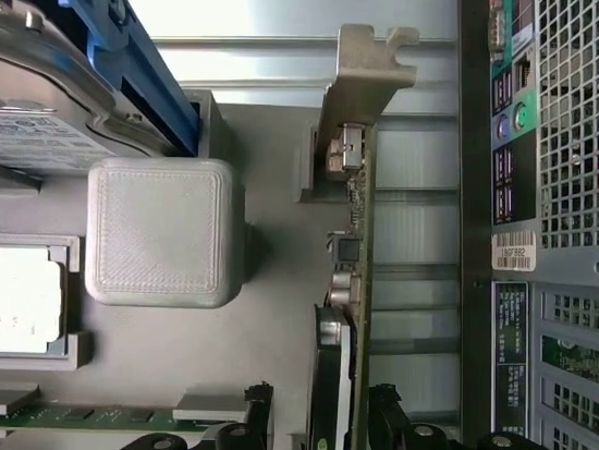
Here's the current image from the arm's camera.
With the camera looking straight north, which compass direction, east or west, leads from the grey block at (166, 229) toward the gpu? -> East
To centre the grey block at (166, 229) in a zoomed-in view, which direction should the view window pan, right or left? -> Left
